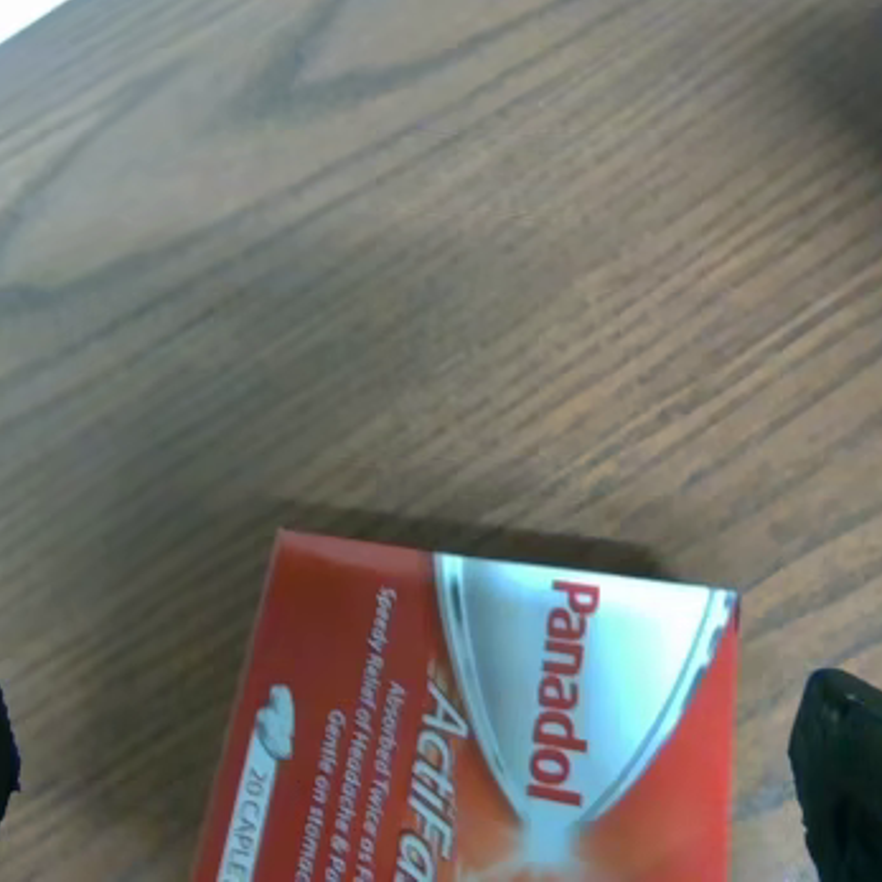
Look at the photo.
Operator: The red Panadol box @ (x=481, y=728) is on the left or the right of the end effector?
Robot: Right for the red Panadol box @ (x=481, y=728).
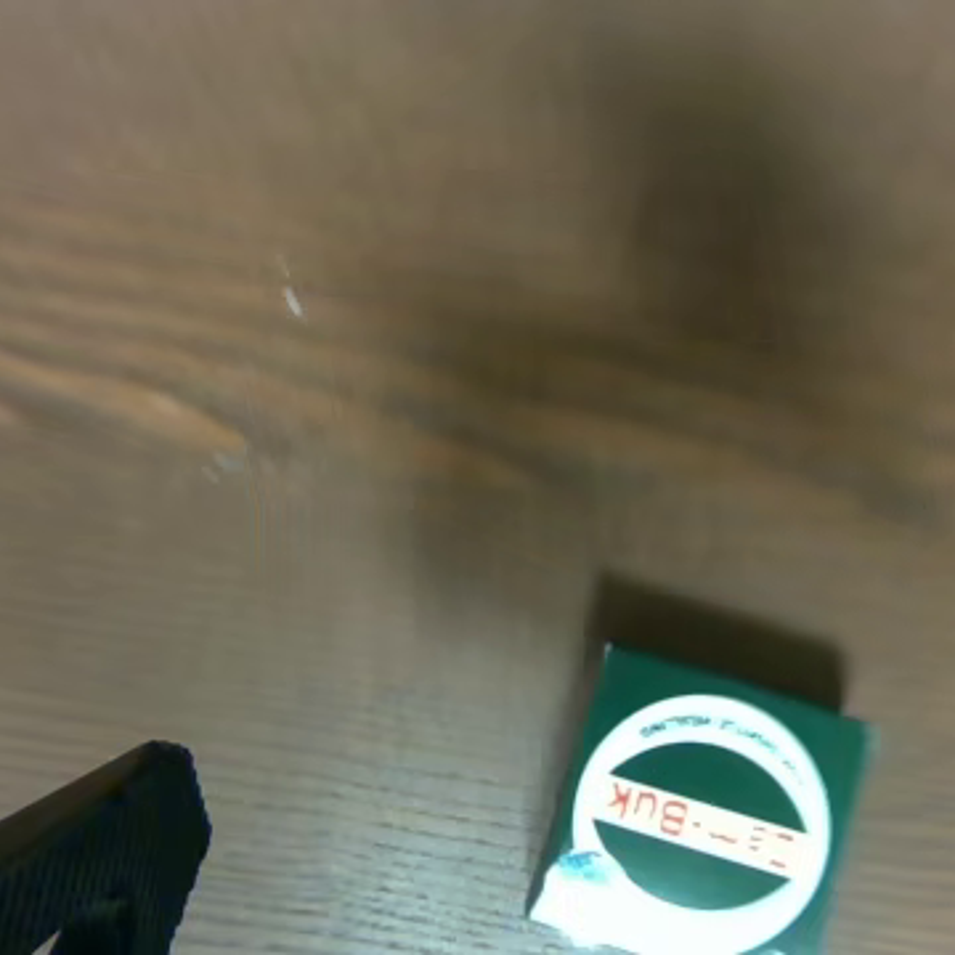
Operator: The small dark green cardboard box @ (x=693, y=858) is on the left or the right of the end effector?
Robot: Right for the small dark green cardboard box @ (x=693, y=858).
